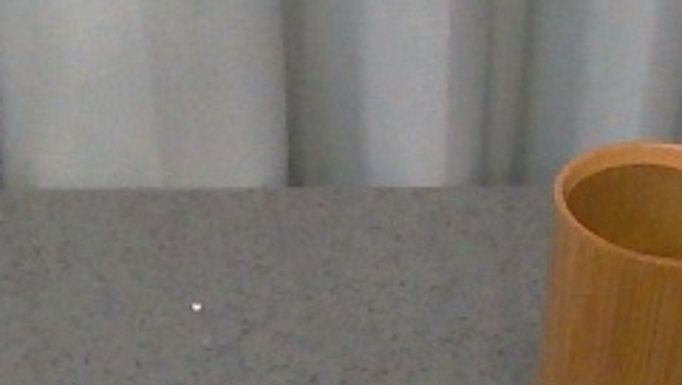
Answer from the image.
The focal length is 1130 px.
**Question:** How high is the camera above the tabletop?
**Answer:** Approx. 13.7 inches

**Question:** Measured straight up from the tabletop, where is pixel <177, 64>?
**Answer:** Approx. 3.1 inches

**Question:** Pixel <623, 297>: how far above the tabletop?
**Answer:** Approx. 4.3 inches

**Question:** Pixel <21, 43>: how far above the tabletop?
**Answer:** Approx. 3.2 inches

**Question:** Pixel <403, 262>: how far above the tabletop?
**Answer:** Approx. 0.0 inches

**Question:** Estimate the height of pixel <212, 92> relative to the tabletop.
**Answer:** Approx. 2.4 inches

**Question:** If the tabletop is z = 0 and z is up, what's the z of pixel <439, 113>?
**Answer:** Approx. 1.8 inches

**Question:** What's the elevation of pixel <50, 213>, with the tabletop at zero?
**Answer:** Approx. 0.0 inches

